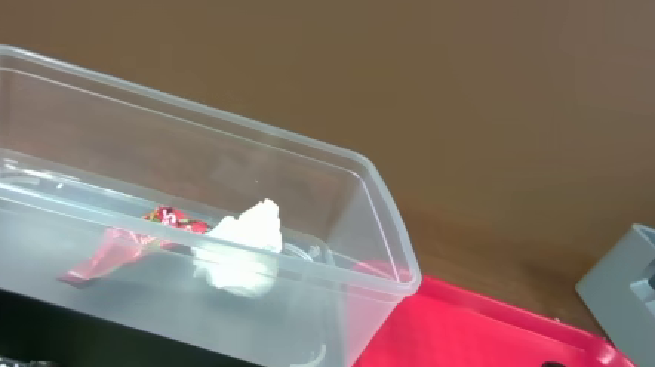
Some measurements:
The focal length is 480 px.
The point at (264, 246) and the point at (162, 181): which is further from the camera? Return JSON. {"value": "point at (162, 181)"}
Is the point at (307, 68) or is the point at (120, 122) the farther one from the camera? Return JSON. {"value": "point at (307, 68)"}
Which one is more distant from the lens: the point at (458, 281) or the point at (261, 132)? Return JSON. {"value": "point at (458, 281)"}
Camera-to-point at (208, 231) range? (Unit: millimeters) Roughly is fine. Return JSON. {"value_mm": 370}
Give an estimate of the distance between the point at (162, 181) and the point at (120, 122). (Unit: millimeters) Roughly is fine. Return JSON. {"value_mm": 61}
